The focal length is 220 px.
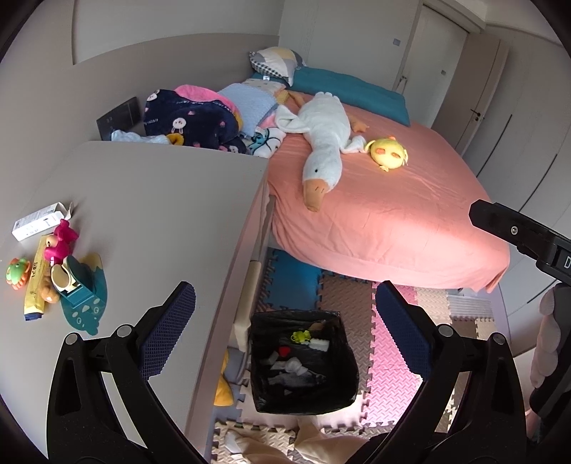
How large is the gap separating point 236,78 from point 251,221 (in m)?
1.403

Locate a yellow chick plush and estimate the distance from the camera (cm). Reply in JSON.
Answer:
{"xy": [387, 153], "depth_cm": 93.0}

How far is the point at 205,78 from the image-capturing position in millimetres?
851

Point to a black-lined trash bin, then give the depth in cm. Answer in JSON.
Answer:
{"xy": [304, 400], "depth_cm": 61.0}

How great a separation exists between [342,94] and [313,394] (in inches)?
76.27

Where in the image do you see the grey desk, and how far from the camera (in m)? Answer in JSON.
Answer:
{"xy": [160, 214], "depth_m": 0.255}

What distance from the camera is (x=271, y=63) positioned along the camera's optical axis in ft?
4.387

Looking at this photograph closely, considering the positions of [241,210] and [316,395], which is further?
[316,395]

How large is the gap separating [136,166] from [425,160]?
4.845ft

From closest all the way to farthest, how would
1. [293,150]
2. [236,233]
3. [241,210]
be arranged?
[236,233] → [241,210] → [293,150]

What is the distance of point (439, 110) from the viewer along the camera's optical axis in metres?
2.367

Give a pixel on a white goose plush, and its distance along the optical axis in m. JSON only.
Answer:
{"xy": [324, 143], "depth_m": 0.832}

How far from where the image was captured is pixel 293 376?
2.329 ft

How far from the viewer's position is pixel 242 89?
2.946 feet

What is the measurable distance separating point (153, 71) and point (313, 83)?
1339 millimetres

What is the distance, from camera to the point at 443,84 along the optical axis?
2652 mm

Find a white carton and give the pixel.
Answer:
(38, 221)

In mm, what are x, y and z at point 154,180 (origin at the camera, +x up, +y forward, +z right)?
(74, 294, -205)

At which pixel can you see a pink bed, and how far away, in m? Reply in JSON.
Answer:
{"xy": [392, 214], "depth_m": 0.792}

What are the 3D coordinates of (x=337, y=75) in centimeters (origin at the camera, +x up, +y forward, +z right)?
(129.6, 153.0, 43.5)

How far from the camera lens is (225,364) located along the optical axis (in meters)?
0.742

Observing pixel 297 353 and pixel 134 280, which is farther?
pixel 297 353

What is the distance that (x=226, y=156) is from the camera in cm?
35.5
